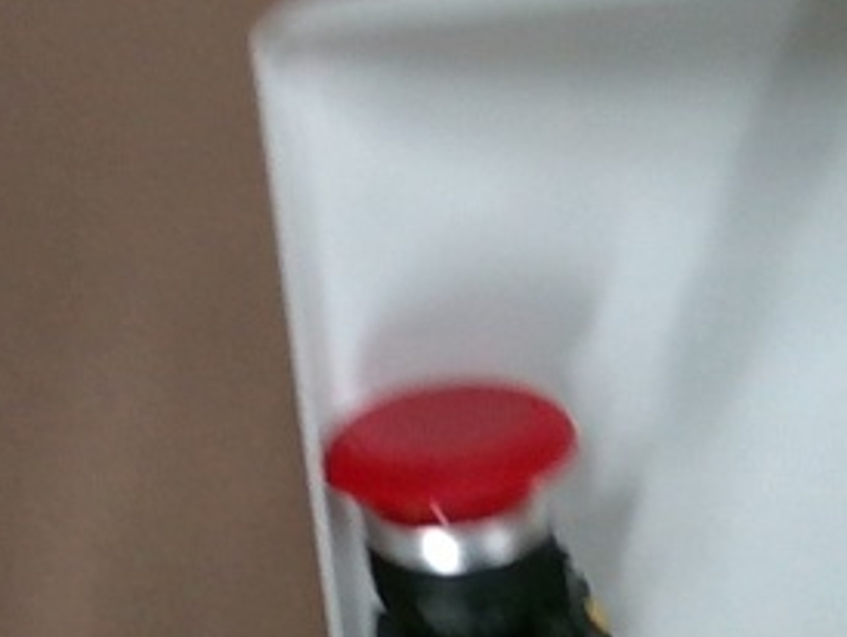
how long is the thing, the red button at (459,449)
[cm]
3.8 cm

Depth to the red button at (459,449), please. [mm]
179 mm

